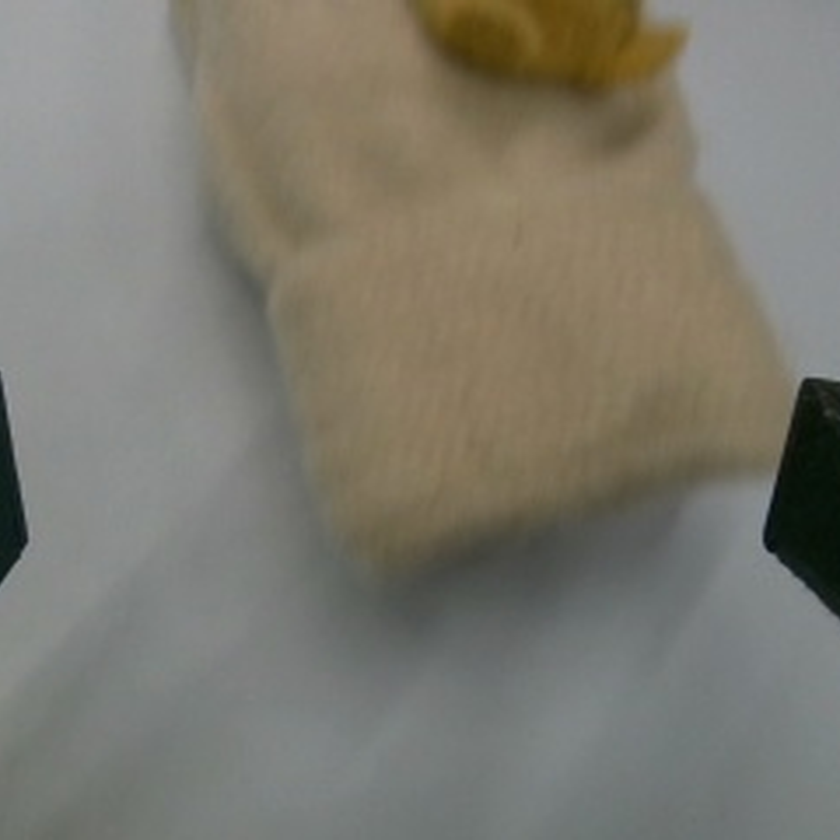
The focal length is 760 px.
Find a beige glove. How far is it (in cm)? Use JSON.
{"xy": [533, 372], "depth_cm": 11.2}
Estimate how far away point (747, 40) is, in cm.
21.0
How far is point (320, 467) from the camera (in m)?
0.114
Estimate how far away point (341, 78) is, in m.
0.136
